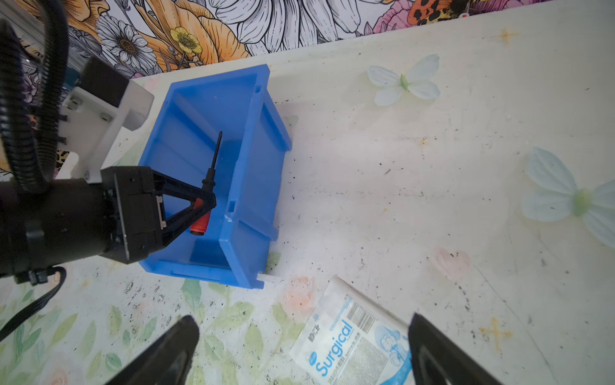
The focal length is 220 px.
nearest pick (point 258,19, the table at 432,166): the table at 432,166
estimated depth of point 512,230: 0.227 meters
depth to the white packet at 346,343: 0.232 meters
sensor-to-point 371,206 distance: 0.279 meters
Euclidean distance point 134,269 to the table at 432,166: 0.474 meters
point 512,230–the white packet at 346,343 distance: 0.209 meters
